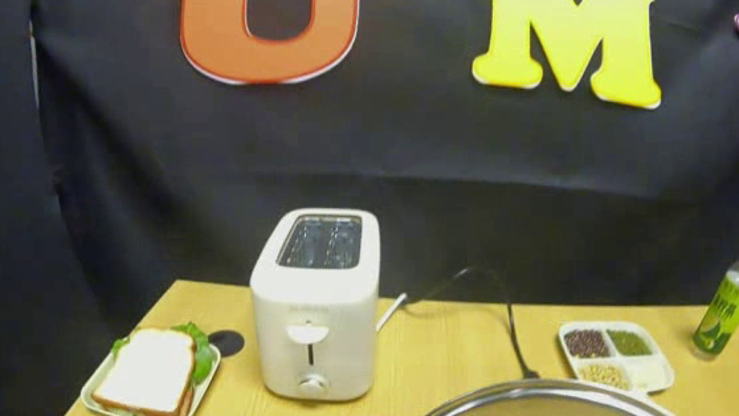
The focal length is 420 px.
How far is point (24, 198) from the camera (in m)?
0.53
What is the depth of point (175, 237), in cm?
67.3
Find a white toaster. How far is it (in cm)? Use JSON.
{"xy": [317, 266], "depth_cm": 39.6}
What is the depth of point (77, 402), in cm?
35.8
